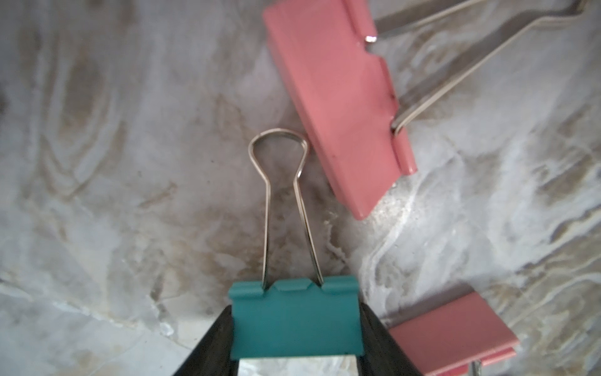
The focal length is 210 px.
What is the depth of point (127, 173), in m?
0.075
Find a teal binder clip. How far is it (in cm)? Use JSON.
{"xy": [295, 317], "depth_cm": 8.0}
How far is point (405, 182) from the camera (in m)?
0.073
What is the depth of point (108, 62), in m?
0.063
